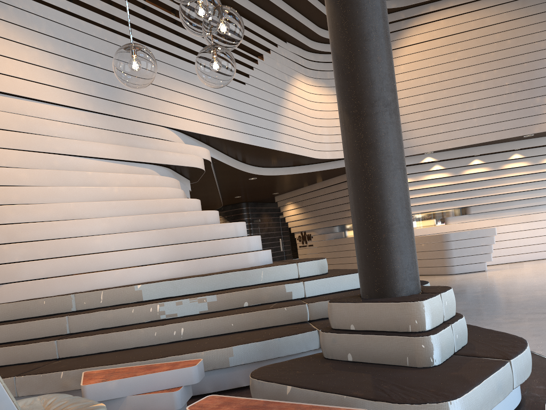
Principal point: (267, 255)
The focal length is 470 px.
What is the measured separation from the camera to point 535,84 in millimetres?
9478

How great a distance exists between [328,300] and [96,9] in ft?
14.4

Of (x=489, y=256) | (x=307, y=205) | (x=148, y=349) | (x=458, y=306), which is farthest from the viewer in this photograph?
(x=307, y=205)

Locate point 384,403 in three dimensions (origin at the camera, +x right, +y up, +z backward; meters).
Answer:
(0.53, -0.67, -2.13)

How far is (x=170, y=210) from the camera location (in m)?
5.38

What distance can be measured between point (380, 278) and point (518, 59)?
29.5 feet

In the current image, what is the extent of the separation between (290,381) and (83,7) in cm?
514

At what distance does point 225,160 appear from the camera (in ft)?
28.0

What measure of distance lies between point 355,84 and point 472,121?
8.19m

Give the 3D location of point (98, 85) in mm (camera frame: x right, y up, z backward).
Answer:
(-1949, 1965, -5434)

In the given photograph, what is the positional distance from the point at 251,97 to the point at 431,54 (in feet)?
14.7

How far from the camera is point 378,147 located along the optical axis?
2.83 metres

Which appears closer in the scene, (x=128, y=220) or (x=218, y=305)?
(x=218, y=305)

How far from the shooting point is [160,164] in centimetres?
610

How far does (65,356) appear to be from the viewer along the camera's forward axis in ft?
13.3

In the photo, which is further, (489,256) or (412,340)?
(489,256)

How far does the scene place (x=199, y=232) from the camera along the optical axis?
5.15 m

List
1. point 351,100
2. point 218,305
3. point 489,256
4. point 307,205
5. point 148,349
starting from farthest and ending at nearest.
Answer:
point 307,205 → point 489,256 → point 218,305 → point 148,349 → point 351,100

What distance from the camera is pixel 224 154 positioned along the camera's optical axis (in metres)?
8.59

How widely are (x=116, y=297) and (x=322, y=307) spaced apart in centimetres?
194

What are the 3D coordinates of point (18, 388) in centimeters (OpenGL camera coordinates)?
(-191, -102, -361)

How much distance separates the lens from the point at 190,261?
488cm

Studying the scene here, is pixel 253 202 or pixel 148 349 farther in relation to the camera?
pixel 253 202
